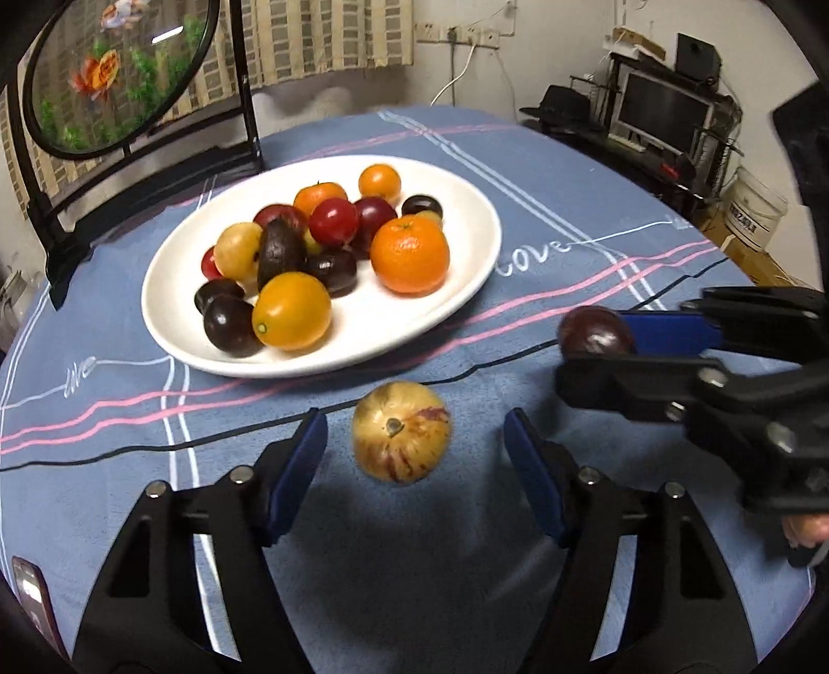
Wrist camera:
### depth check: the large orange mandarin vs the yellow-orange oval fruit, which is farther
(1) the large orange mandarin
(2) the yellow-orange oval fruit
1

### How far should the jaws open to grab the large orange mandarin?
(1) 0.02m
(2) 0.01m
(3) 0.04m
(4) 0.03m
3

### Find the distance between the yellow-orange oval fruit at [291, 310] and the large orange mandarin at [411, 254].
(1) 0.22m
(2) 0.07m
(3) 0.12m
2

